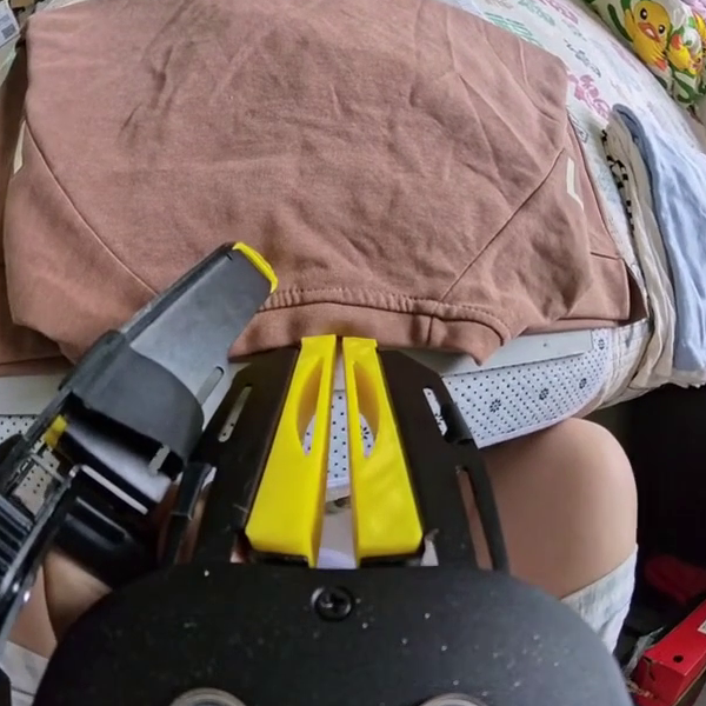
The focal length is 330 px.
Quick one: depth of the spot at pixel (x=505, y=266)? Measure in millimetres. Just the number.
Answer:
208
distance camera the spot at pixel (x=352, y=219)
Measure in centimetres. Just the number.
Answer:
18
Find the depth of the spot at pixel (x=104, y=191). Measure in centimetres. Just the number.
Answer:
14
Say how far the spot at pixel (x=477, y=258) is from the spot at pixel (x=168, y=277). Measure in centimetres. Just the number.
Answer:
18
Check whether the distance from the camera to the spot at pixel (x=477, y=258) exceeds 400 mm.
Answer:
nope
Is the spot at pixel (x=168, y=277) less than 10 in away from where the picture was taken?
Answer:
yep
